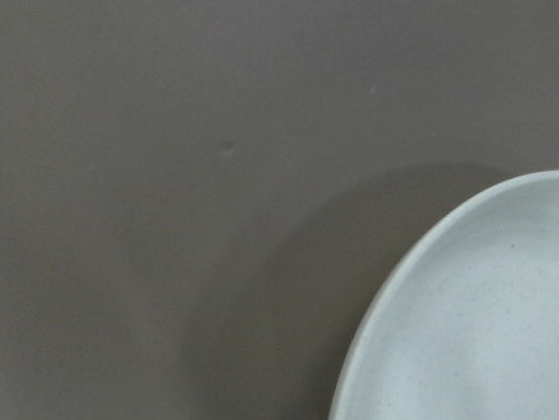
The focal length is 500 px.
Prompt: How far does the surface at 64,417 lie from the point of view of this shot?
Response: 14.7 cm

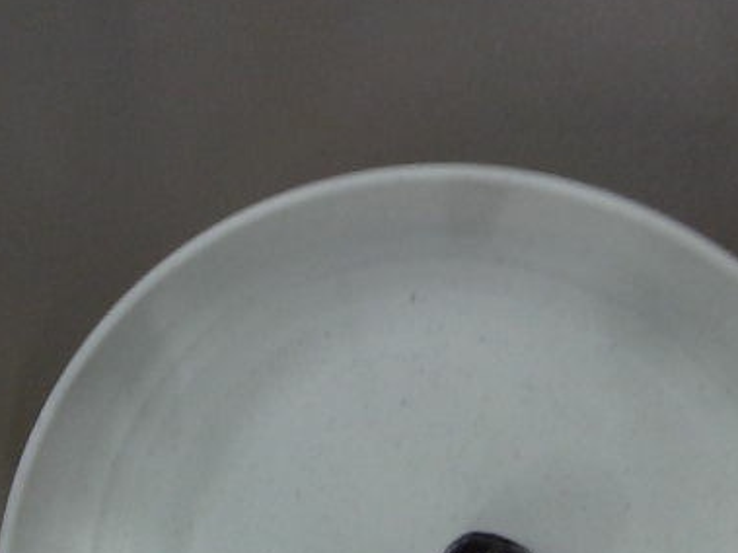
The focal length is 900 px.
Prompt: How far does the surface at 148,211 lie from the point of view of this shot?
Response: 23.1 cm

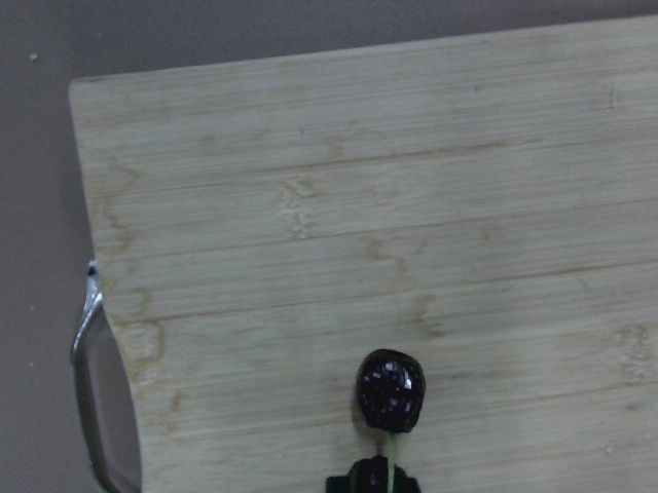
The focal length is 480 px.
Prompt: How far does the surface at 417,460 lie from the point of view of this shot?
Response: 18.3 cm

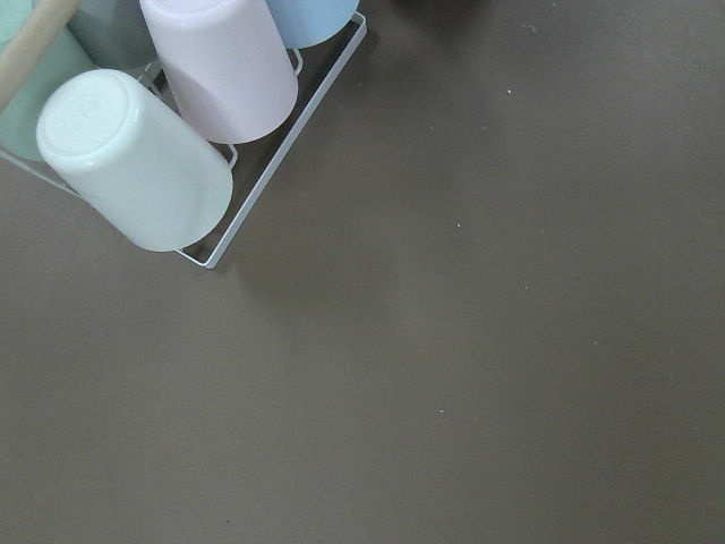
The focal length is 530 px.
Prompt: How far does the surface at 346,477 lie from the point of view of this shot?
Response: 37.0 cm

